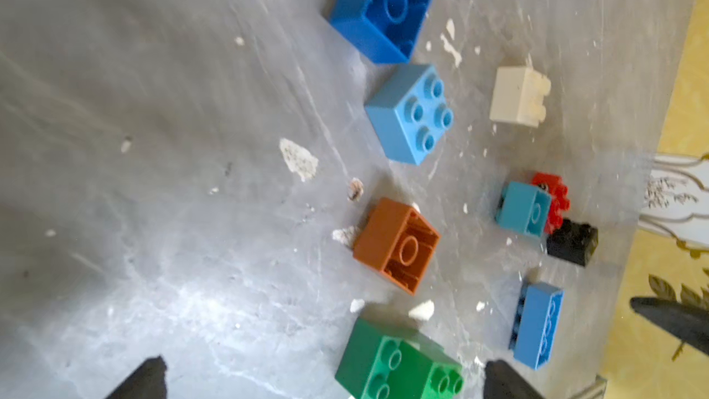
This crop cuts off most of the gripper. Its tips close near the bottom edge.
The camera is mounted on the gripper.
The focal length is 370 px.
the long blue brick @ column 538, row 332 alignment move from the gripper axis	right by 185 mm, then down by 166 mm
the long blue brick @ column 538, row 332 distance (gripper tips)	295 mm
